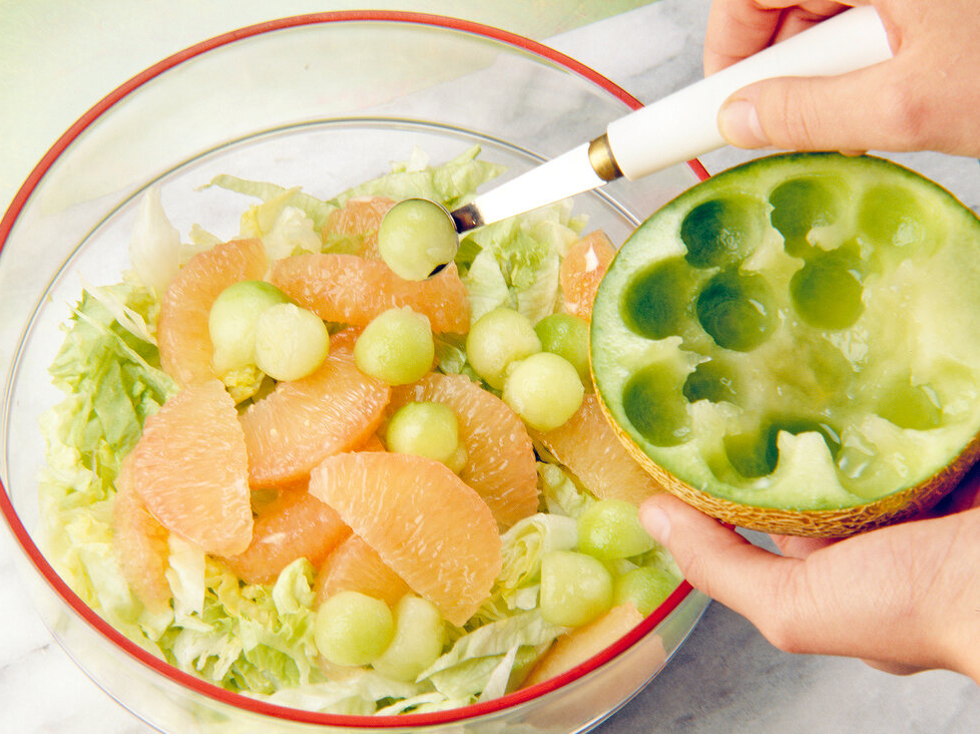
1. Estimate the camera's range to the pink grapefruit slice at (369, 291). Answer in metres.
0.444 m
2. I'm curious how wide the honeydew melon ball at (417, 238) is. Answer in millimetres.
26 mm
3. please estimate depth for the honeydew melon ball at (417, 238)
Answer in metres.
0.438 m
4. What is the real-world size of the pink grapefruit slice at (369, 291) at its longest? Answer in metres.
0.064 m
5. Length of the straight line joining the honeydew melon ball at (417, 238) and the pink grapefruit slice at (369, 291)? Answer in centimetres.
2.3 cm
